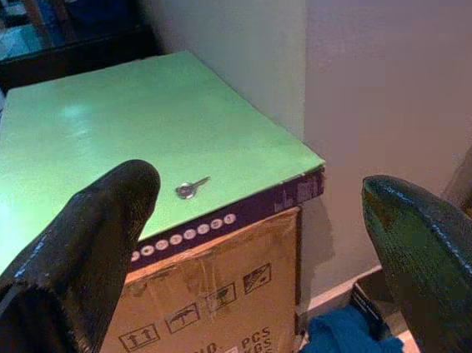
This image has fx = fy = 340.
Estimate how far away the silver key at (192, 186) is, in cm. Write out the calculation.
True size: about 4.6 cm
Endpoints: (179, 196), (206, 177)
Size in pixels = sqrt((206 - 179)^2 + (196 - 177)^2) = 33 px
Depth = focal length * true size / size in pixels = 340 * 4.6 / 33 = 47.4 cm
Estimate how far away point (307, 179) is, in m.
0.458
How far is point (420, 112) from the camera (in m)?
0.537
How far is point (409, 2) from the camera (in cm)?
41.5
